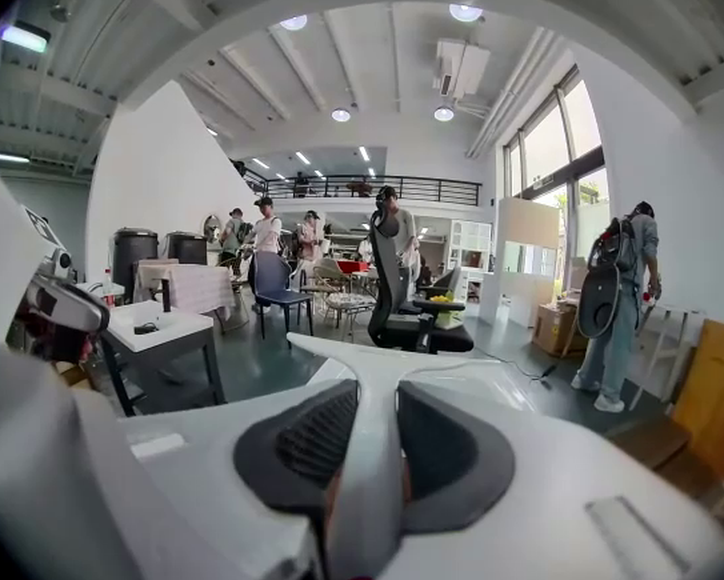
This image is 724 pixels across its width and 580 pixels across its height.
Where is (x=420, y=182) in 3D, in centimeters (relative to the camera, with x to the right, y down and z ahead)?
(181.1, -340.9, 566.5)

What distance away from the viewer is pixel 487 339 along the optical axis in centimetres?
220.7

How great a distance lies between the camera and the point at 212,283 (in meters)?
1.642

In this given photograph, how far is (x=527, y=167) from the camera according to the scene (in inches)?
133.11

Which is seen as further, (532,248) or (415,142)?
(415,142)

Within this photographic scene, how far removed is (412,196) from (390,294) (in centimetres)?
579.0

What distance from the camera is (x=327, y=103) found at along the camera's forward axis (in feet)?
16.587

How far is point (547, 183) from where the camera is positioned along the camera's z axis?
2668 millimetres

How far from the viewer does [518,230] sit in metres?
2.354

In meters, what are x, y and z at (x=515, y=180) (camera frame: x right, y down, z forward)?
(4.082, -2.930, 4.078)

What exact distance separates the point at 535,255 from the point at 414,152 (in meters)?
4.941

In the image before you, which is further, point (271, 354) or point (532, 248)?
point (532, 248)

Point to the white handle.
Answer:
(363,455)

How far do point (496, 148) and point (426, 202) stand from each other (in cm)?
270.6

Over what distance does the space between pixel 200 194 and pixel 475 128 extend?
7785 mm

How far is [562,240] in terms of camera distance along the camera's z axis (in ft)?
7.664

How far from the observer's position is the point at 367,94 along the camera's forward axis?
4472mm

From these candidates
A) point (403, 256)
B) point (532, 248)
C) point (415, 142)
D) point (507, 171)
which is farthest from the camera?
point (415, 142)
